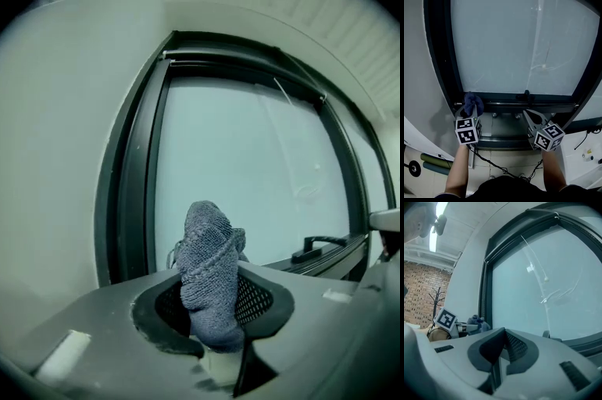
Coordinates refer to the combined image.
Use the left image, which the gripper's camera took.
The cloth near column 210, row 273 has a depth from the camera of 0.063 meters.
The distance from the cloth near column 210, row 273 to point column 312, row 204 is 0.436 meters.
The z-distance from the camera to point column 179, row 212 is 0.273 meters.
Point column 312, row 204 and point column 133, row 198 differ in depth, and the closer of them is point column 133, row 198.
Between point column 224, row 169 and point column 227, row 248, the one more in the foreground is point column 227, row 248.
The depth of point column 307, row 194 is 0.305 meters.
